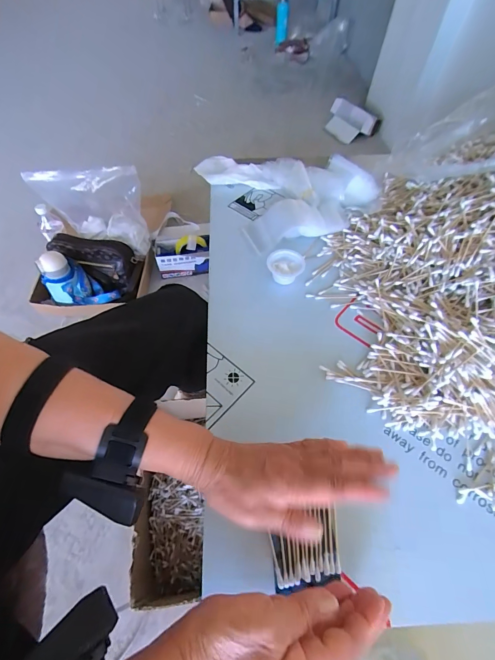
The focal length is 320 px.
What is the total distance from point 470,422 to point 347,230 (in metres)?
0.320

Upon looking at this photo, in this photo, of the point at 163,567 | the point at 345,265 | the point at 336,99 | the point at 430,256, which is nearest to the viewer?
the point at 430,256

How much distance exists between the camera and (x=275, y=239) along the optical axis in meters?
0.514

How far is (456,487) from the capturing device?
328 mm

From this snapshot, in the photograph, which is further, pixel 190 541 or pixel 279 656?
pixel 190 541

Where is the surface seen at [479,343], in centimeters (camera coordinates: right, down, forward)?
(26.4, 1.6, 36.4)

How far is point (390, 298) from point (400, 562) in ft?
0.961

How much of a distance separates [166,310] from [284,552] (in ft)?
0.987

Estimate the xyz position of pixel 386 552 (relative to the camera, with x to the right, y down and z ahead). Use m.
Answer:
(0.130, 0.209, 0.300)

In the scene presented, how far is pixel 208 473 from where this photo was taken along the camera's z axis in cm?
26.7

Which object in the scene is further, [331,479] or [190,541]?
[190,541]

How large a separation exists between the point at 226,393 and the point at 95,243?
0.763 m

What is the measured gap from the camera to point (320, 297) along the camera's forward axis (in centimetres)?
46.2

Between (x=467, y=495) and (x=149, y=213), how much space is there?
1.297 m

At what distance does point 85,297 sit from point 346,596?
915mm

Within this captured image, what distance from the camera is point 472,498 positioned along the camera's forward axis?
32.3 cm

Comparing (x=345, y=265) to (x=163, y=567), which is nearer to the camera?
(x=345, y=265)

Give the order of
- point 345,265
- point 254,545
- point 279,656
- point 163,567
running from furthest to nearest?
point 163,567 > point 345,265 > point 254,545 > point 279,656

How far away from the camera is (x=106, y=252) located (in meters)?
0.926

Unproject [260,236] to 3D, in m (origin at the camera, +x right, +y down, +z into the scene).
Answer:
(0.022, -0.156, 0.530)

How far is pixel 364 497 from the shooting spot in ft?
0.830

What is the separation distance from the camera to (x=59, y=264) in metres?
0.871

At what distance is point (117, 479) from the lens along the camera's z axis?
0.892 ft
